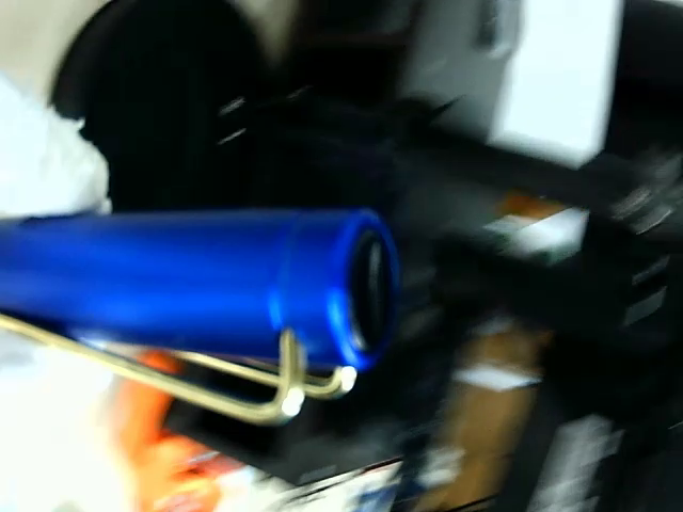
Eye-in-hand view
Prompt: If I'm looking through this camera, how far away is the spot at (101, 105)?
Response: around 28.1 centimeters

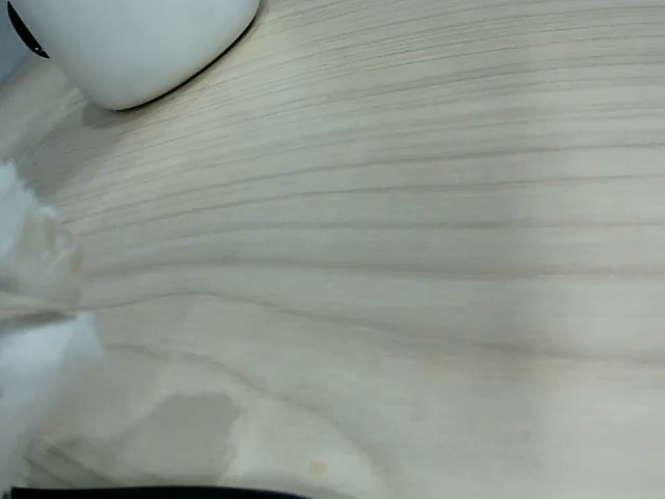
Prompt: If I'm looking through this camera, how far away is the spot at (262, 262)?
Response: around 12.1 centimeters

